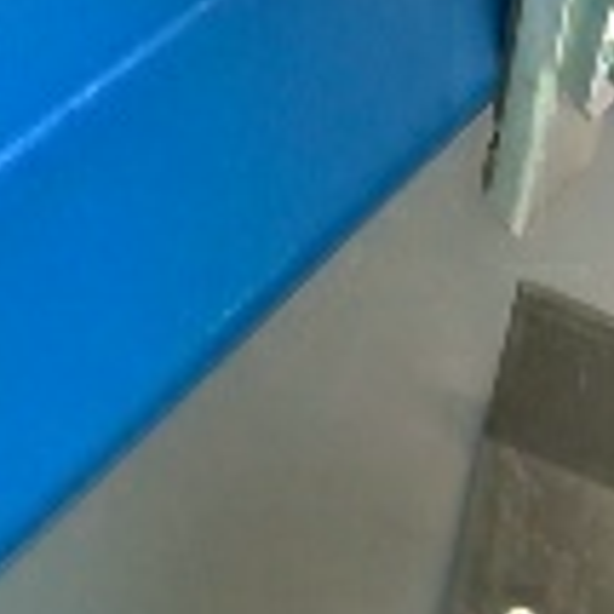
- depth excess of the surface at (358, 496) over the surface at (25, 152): 201 millimetres
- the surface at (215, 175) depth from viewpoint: 110 millimetres
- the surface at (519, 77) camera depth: 125 millimetres
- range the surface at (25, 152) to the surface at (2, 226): 6 millimetres
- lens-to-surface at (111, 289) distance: 106 millimetres
